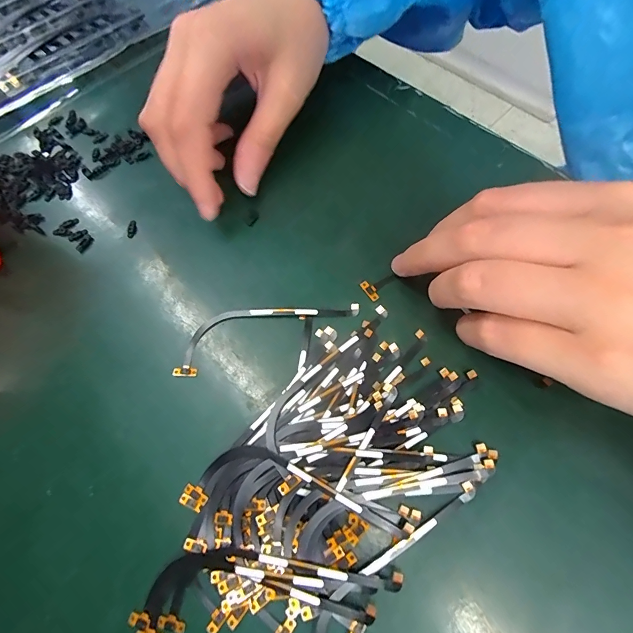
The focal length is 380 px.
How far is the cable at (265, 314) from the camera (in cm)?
17.7
